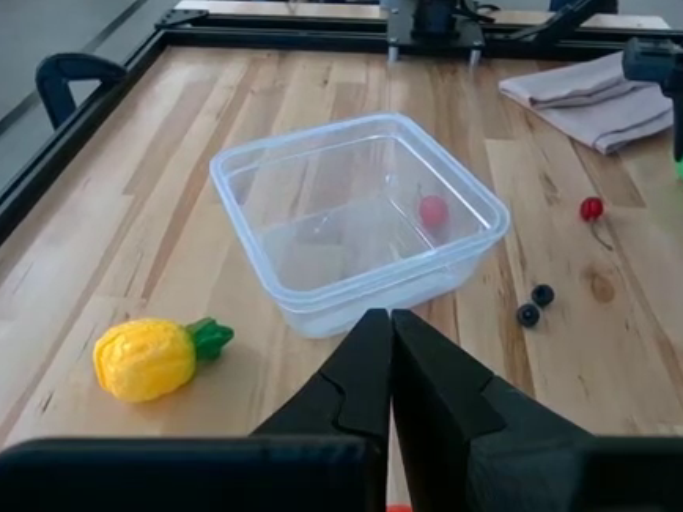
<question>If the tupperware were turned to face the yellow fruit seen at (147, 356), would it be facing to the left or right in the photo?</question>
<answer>left</answer>
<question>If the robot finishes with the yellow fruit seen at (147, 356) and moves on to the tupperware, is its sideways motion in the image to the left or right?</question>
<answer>right</answer>
